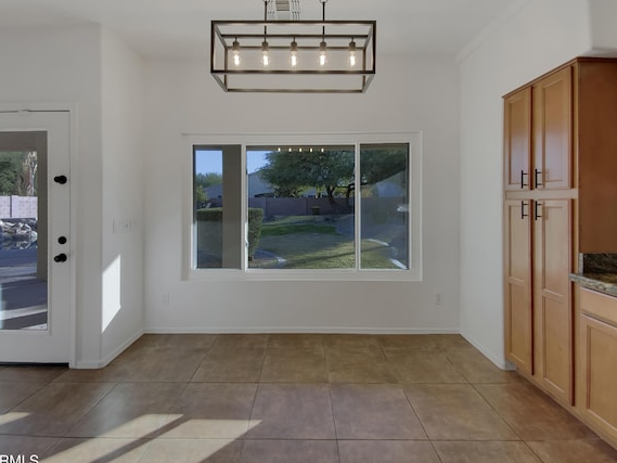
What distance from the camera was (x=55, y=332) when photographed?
3.12 m

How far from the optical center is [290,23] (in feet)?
6.58

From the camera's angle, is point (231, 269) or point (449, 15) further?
point (231, 269)

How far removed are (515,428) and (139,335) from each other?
3.36 metres

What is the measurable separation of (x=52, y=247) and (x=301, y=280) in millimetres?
2291

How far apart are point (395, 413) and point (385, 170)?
7.91 feet

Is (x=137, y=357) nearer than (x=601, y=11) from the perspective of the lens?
No

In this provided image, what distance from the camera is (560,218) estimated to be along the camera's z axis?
97.9 inches

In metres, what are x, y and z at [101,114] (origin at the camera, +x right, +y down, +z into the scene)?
(-1.73, -0.98, 3.09)

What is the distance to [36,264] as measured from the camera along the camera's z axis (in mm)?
3121

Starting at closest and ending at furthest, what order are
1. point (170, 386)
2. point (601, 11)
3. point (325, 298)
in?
point (601, 11) < point (170, 386) < point (325, 298)

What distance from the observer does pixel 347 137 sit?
399 cm

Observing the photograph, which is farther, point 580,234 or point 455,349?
point 455,349

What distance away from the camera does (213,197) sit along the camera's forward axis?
407 cm

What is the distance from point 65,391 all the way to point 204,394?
102 centimetres

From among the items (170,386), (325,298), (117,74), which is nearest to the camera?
(170,386)

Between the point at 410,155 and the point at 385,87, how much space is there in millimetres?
751

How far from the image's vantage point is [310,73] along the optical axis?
7.07ft

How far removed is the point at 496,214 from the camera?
10.7 feet

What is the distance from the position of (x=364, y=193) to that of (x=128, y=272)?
2.52m

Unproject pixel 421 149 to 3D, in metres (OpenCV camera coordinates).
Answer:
(1.17, -0.86, 3.95)

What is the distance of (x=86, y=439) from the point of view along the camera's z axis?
2.20 meters

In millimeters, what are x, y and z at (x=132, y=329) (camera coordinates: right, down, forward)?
(-1745, 967, 3724)
